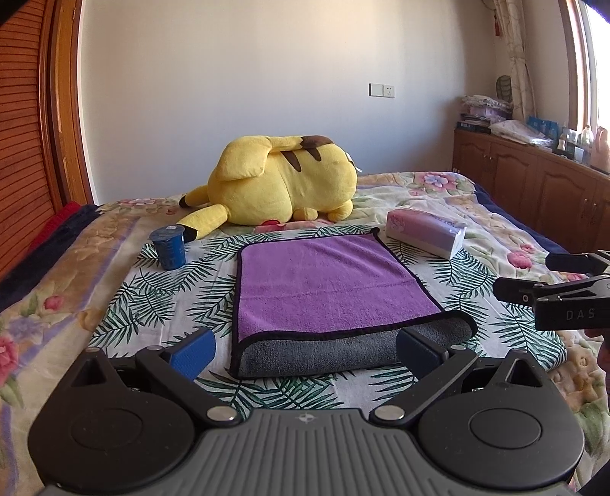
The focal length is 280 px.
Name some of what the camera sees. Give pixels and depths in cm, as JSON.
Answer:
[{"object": "bed", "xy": [114, 305], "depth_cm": 36.2}, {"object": "tissue pack", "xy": [425, 237], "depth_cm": 50.2}, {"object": "yellow plush toy", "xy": [282, 183], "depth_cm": 64.5}, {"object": "blue cup", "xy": [168, 248], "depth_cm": 43.8}, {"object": "towel", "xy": [328, 290], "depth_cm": 40.3}]

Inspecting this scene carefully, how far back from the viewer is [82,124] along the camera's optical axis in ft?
3.769

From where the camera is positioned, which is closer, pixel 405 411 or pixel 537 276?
pixel 405 411

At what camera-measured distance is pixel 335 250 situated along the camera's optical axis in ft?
1.657

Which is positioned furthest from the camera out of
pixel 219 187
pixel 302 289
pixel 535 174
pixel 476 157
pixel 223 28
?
pixel 476 157

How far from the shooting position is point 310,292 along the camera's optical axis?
1.307ft

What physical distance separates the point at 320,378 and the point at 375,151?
1.625 meters

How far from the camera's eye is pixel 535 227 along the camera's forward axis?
3.528 feet

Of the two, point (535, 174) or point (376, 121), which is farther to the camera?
point (376, 121)

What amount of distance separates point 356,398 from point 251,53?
1.644m

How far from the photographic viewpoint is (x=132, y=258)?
1.688ft

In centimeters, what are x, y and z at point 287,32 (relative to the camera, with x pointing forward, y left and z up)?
(118.0, 11.0, 128.3)

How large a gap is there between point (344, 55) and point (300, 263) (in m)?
1.467

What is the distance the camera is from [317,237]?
22.41 inches

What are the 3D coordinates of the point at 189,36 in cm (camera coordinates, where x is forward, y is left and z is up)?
(108.3, 65.2, 125.3)

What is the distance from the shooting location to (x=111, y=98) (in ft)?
3.775

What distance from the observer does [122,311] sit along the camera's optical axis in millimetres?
354

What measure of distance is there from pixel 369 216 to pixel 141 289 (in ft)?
1.814
